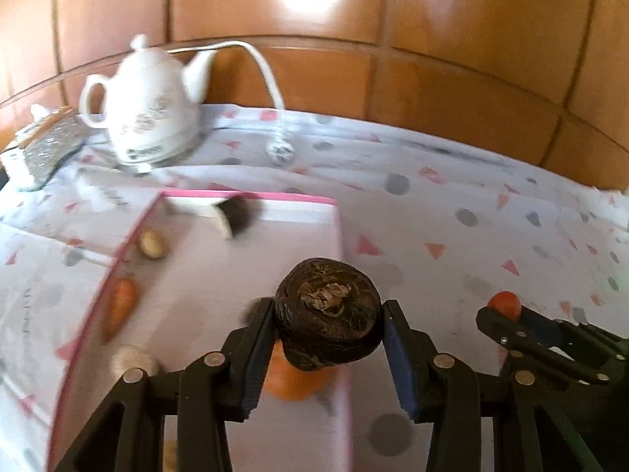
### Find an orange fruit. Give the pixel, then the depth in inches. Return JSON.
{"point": [292, 384], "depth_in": 5.4}

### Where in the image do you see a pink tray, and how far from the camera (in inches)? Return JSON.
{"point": [333, 233], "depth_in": 9.5}

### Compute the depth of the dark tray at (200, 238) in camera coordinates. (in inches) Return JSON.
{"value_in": null}

